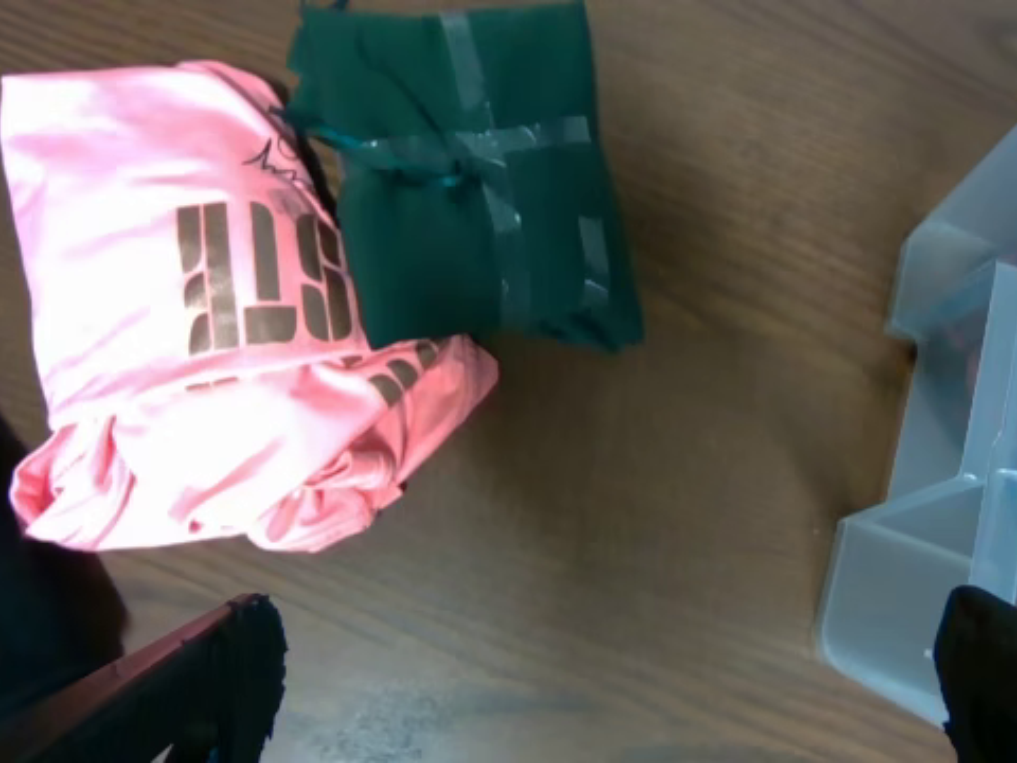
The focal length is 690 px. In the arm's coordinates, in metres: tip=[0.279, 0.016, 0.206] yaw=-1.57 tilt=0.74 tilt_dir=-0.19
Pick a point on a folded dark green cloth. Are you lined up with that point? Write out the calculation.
Folded dark green cloth: pixel (475, 181)
Going straight down, the gripper lands at: (510, 588)
Error right in the image ≈ -0.025 m
Error up in the image ≈ 0.168 m
Image right, in the arm's axes = (cos(yaw), sin(yaw)) = (cos(-1.57), sin(-1.57)) = (0.001, -1.000)
Image up, in the arm's axes = (-sin(yaw), cos(yaw)) = (1.000, 0.001)
Move = error right · image right + error up · image up = -0.025 · (0.001, -1.000) + 0.168 · (1.000, 0.001) = (0.168, 0.025) m
Goal = tip + move = (0.279, 0.016) + (0.168, 0.025) = (0.447, 0.041) m
Distance to move = √(0.168² + 0.025²) = 0.170 m
Lined up (within 0.02 m)? 0.170 ≥ 0.02, so no
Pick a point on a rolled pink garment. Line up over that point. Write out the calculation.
Rolled pink garment: pixel (191, 316)
Going straight down, the gripper lands at: (510, 588)
Error right in the image ≈ -0.131 m
Error up in the image ≈ 0.102 m
Image right, in the arm's axes = (cos(yaw), sin(yaw)) = (cos(-1.57), sin(-1.57)) = (0.001, -1.000)
Image up, in the arm's axes = (-sin(yaw), cos(yaw)) = (1.000, 0.001)
Move = error right · image right + error up · image up = -0.131 · (0.001, -1.000) + 0.102 · (1.000, 0.001) = (0.102, 0.131) m
Goal = tip + move = (0.279, 0.016) + (0.102, 0.131) = (0.381, 0.147) m
Distance to move = √(0.102² + 0.131²) = 0.166 m
Lined up already (within 0.02 m)? 0.166 ≥ 0.02, so no
